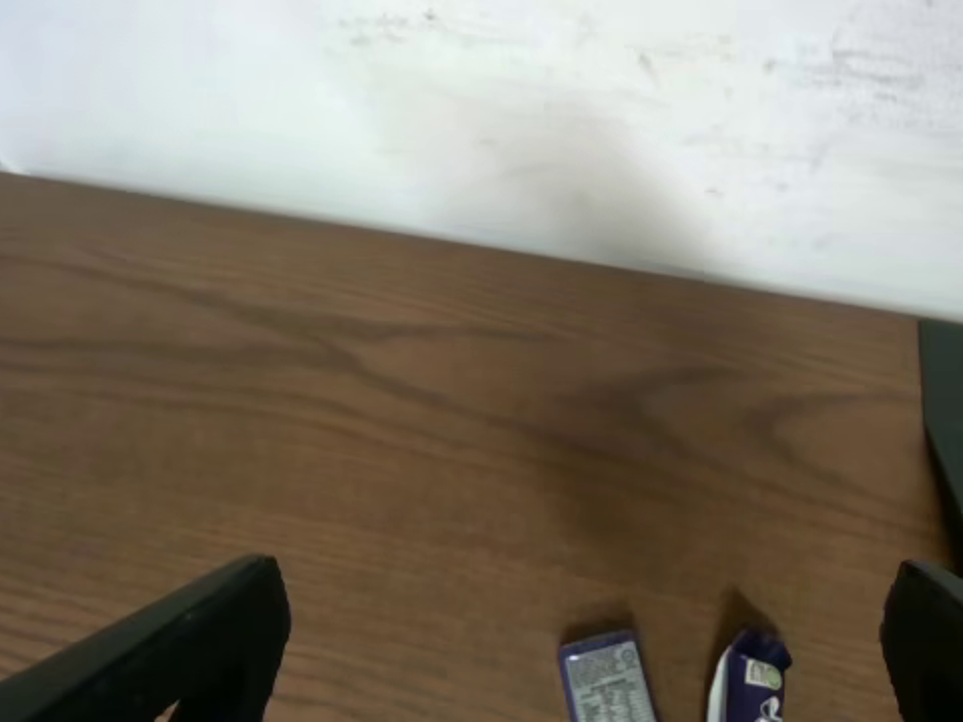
(1) sideways and vertical correction to aim the gripper at the blue rectangular packet at (747, 690)? (in metres)
Solution: 0.078 metres right, 0.198 metres down
(2) How far ahead of the fingertips is the blue rectangular packet at (747, 690), measured along the gripper's pointing direction? (in metres)
Solution: 0.133 metres
